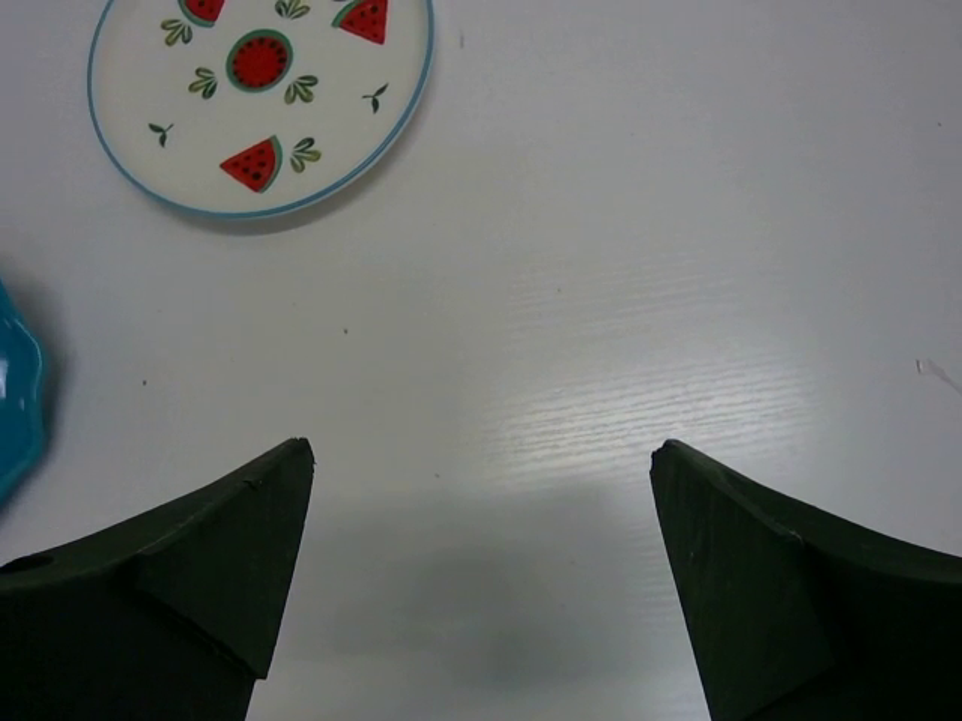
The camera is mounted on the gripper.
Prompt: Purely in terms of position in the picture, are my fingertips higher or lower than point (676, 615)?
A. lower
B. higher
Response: B

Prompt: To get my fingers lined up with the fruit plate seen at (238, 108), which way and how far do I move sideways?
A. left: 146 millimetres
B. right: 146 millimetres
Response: A

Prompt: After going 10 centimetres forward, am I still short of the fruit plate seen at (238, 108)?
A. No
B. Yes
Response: B

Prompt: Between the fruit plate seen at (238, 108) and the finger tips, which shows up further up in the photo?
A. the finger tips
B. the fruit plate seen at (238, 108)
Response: B

